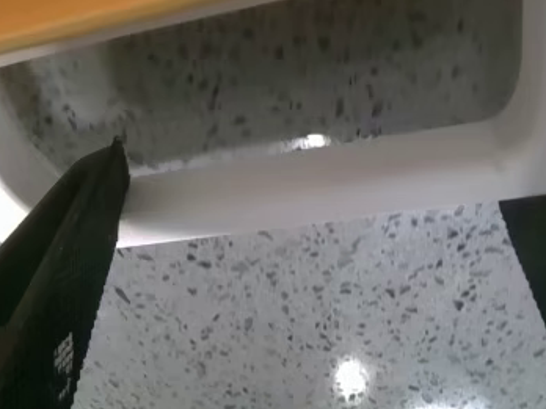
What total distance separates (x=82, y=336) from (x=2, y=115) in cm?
6.5

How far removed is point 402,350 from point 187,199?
98 millimetres

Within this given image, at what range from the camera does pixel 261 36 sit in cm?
12.3

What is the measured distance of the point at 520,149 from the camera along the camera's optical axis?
0.10 meters

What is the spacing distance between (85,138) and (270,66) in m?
0.06

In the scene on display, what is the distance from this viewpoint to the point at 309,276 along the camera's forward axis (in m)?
0.16

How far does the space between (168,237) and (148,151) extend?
3.1cm

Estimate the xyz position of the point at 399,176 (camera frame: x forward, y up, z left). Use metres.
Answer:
(0.107, 0.006, -0.027)

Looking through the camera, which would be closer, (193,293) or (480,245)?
(480,245)

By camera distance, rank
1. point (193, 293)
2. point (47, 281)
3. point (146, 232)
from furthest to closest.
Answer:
point (193, 293)
point (146, 232)
point (47, 281)

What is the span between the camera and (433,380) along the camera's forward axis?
0.18 metres

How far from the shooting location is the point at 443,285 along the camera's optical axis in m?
0.16

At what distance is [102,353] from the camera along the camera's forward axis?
0.19 meters

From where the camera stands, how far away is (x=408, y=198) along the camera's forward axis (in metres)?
0.11

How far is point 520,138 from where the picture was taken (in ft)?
0.33

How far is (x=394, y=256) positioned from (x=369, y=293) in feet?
0.06

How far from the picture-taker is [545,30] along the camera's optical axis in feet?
0.30

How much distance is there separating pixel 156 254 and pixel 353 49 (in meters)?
0.09

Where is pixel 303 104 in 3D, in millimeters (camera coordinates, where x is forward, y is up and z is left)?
(131, 26, -8)

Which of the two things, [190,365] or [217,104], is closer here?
[217,104]

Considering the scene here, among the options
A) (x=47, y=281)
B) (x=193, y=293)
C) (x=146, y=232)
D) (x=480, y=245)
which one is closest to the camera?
(x=47, y=281)

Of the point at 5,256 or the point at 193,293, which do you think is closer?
the point at 5,256

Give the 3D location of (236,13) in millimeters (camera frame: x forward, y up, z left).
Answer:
(121, 46, 9)
